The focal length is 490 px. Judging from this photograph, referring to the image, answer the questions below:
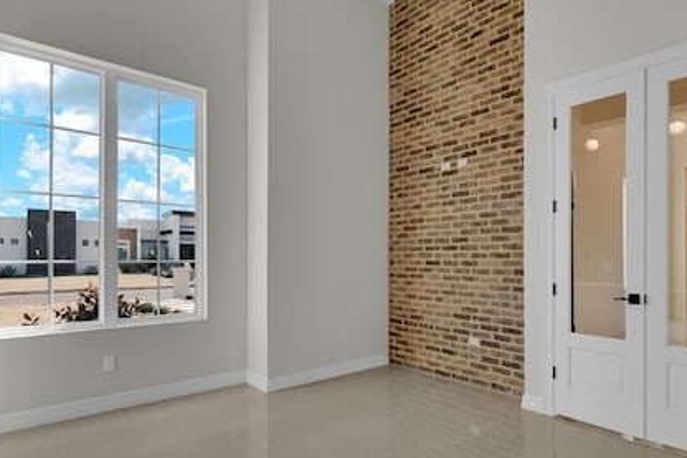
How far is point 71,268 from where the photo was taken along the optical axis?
4.04 m

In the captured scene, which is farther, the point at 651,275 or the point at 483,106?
the point at 483,106

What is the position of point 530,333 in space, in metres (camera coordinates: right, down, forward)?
(1.56, 0.87, 3.97)

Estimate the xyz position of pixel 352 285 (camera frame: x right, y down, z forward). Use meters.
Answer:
(0.11, 0.61, 5.28)

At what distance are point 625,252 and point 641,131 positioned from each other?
0.83 meters

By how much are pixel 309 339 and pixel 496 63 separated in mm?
3145

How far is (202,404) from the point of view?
4.19 m

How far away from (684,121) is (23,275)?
4.76m

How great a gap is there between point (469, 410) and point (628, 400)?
118 cm

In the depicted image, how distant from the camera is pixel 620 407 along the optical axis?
3.30 m

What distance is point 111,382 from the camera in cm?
410

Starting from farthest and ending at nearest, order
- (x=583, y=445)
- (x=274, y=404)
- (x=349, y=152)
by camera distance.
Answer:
1. (x=349, y=152)
2. (x=274, y=404)
3. (x=583, y=445)

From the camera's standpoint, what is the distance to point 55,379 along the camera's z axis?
3837 mm

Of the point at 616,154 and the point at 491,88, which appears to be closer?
the point at 616,154

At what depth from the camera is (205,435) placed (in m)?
3.47

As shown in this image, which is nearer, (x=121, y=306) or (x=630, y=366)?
(x=630, y=366)

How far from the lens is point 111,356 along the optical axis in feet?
13.5

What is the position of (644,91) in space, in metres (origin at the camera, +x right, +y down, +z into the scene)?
(2.06, -0.93, 3.31)

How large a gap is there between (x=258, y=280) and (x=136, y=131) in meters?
1.68

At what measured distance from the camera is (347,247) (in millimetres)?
5262

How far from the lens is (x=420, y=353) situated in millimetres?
5203

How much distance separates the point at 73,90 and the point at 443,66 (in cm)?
334

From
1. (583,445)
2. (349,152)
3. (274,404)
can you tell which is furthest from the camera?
(349,152)
